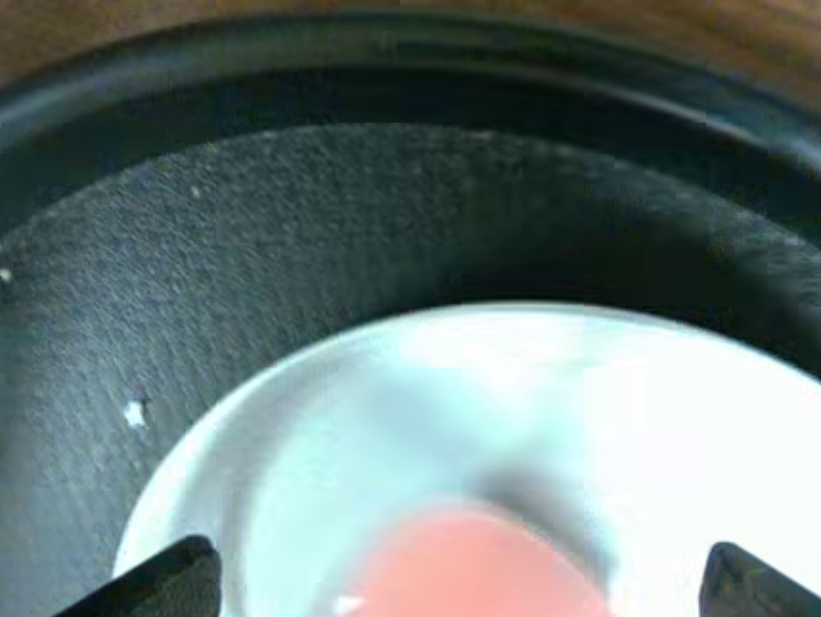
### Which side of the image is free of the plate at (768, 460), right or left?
left

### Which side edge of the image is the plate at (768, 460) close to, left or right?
right

